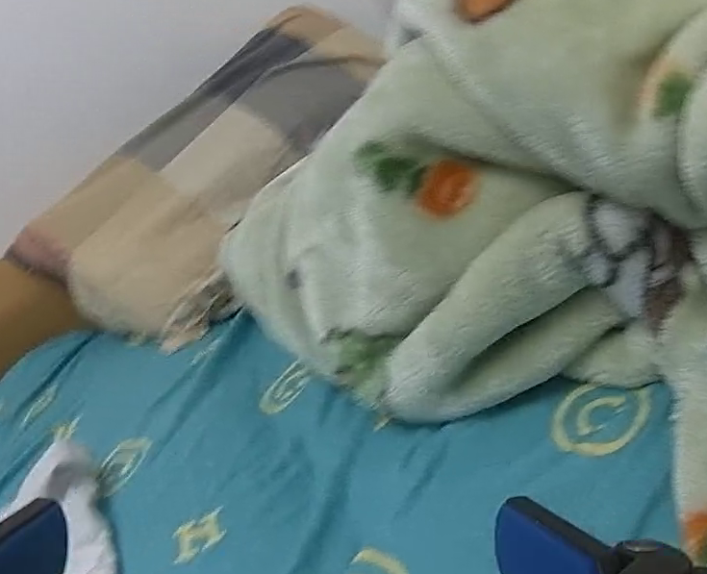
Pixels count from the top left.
The camera is separated from the point at (295, 39) by 45.8 in.
The distance of the point at (598, 248) from the point at (659, 43) is about 5.1 in.
The estimated depth of the point at (315, 313) from the camera is 22.1 in.
The depth of the point at (659, 43) is 13.9 in.
From the viewpoint of this photo, the point at (364, 342) is 20.9 in away.
The offset in depth of the point at (95, 24) relative to the point at (409, 257) is 27.6 in.
As the crow flies, the point at (364, 342) to the point at (295, 39) is 31.1 in.
From where the picture was taken, the point at (598, 248) is about 16.4 in away.
